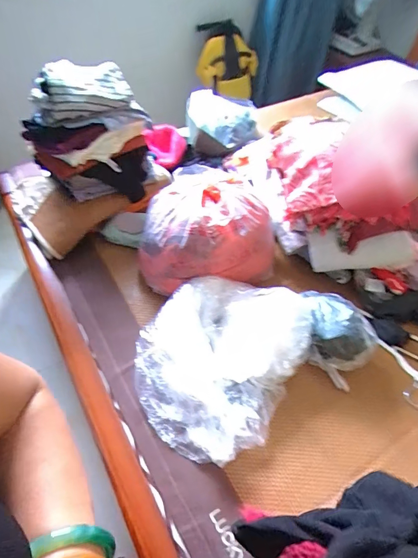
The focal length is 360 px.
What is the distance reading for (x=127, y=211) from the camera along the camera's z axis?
122.3 centimetres

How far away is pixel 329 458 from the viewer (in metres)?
0.836

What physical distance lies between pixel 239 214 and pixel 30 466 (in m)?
0.806

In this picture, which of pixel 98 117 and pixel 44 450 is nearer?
pixel 44 450

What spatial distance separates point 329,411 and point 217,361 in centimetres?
30.1

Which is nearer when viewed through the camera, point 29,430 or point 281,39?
point 29,430

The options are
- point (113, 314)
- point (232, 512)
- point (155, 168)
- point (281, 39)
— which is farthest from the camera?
point (281, 39)

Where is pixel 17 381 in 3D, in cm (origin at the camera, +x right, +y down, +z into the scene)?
(-16.5, 8.8, 31.0)

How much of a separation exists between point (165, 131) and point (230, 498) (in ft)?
4.317

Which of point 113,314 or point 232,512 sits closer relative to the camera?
point 232,512

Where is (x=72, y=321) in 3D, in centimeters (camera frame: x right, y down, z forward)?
(-40.1, 12.6, 105.6)

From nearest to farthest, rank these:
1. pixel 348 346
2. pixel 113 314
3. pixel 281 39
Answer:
pixel 348 346 < pixel 113 314 < pixel 281 39

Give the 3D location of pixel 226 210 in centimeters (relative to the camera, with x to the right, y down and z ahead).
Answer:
(4.6, -18.2, 95.4)

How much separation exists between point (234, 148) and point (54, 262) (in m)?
0.837

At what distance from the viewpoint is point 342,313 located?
0.922m

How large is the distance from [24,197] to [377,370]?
4.186 feet

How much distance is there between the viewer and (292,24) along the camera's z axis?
2.065 meters

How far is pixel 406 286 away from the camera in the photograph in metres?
1.068

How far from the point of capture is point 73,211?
116.9 centimetres

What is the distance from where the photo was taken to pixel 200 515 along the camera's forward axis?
2.400 feet

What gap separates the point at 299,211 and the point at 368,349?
40.9 centimetres

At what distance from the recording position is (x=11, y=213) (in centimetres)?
132.3

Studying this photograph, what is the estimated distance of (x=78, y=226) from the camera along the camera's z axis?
117.7 centimetres
